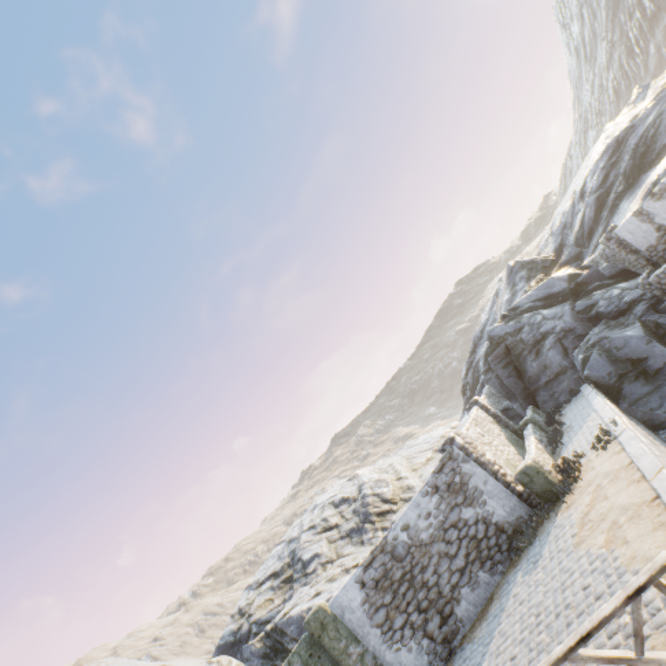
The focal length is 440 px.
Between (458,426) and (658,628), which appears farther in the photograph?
(458,426)

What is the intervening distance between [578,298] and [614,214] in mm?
7936

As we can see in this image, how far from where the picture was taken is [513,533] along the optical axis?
1190cm

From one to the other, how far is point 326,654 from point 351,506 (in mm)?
10411

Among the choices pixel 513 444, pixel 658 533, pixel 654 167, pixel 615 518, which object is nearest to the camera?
pixel 658 533

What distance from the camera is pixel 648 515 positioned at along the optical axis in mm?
7344

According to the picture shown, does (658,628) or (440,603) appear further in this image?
(440,603)

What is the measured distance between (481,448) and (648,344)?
8.18 m

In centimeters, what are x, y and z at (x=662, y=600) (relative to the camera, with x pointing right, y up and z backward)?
(438, -356, -569)

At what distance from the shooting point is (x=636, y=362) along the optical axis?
1621 centimetres

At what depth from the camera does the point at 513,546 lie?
11781mm

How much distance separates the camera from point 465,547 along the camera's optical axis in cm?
1179

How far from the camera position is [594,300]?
61.2 ft

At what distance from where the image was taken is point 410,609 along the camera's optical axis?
1123 centimetres

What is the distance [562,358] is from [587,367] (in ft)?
5.58

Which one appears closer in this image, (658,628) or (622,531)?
(658,628)

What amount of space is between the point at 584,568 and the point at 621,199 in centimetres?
2300

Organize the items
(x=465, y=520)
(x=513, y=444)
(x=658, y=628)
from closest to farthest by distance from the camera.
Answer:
1. (x=658, y=628)
2. (x=465, y=520)
3. (x=513, y=444)

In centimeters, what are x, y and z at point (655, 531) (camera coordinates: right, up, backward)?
(519, -318, -688)

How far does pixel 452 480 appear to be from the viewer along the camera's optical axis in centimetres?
1254

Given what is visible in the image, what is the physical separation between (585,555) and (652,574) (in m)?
4.90

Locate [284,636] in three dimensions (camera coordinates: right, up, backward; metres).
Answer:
(-1.47, -9.36, -13.61)

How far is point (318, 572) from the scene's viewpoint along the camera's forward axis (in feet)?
58.1
